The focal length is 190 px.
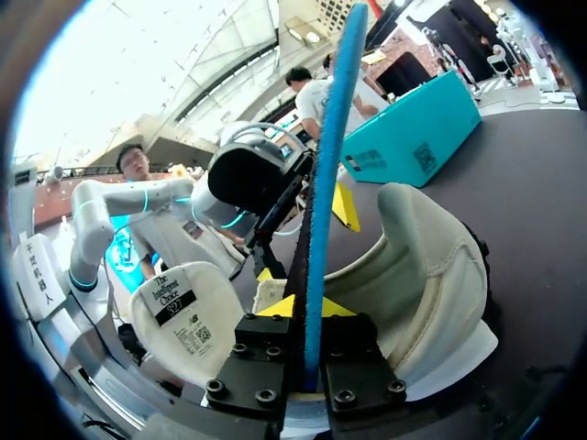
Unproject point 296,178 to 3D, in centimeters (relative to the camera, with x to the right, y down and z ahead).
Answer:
(-1.1, -5.2, 20.7)

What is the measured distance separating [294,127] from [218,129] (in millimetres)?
2911

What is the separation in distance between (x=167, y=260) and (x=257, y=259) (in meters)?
0.883

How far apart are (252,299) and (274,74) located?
720.7 cm

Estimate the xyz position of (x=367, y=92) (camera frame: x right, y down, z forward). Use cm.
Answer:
(62.6, -138.5, 158.4)

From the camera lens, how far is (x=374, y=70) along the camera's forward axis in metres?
4.439

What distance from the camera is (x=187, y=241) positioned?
31.81 inches

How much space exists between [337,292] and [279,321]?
0.066 m

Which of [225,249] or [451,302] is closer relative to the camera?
[451,302]

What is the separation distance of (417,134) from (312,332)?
33.5 centimetres

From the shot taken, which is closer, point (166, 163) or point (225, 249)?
point (225, 249)

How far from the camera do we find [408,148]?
26.9 cm

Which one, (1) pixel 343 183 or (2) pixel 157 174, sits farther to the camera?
(2) pixel 157 174

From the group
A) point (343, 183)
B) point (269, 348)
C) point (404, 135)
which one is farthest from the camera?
point (343, 183)

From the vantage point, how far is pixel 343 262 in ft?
0.978

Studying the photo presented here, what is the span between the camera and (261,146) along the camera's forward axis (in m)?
0.263

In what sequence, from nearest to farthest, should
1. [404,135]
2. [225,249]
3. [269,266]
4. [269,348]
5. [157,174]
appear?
[269,348] → [269,266] → [404,135] → [225,249] → [157,174]

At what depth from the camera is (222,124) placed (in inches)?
227.78

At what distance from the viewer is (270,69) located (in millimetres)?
4841

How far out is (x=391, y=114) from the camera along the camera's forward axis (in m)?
0.251

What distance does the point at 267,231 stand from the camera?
0.746 feet

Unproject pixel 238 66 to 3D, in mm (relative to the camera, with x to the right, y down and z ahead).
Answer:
(-2087, -4885, 4143)

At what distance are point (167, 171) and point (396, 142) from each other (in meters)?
6.561
